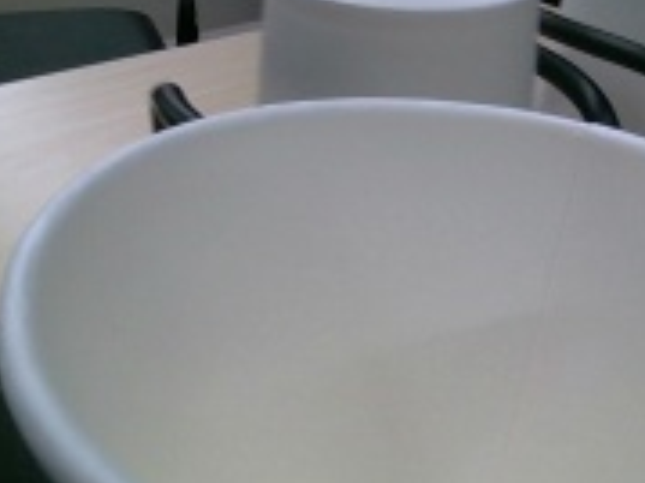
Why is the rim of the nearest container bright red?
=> The rim is not red; it is white or pale grey.
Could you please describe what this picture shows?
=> The picture shows a close view into an empty, pale cup-like container, with another pale object behind it on a light wood-toned table and dark chair parts in the background.
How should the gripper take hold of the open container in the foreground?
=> It should grip the rim or wall gently, so that the container is not crushed or tipped.
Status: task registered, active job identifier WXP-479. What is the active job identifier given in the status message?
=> WXP-479
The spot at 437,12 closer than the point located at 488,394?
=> Nope
